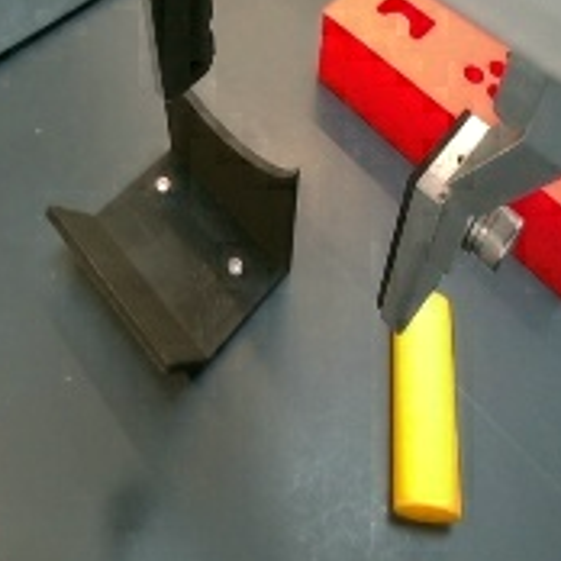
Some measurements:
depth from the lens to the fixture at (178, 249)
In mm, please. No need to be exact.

338

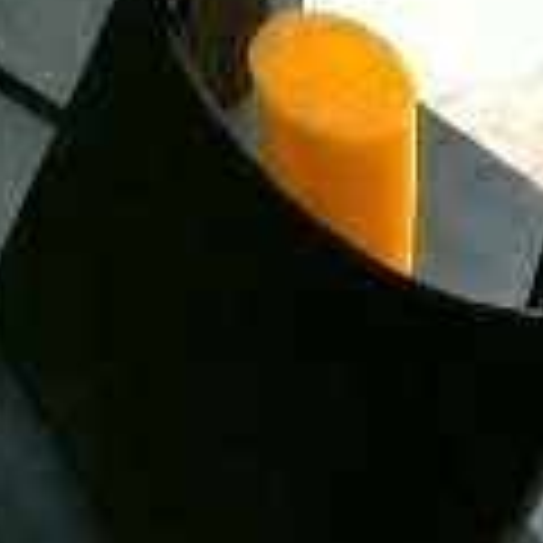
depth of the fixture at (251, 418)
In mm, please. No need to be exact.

117

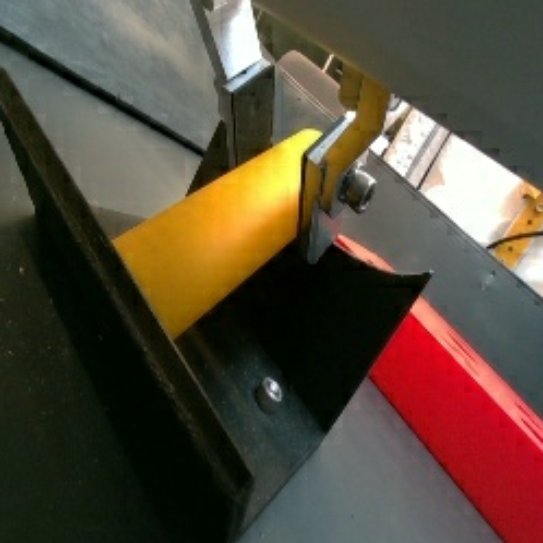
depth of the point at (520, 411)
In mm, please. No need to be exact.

291

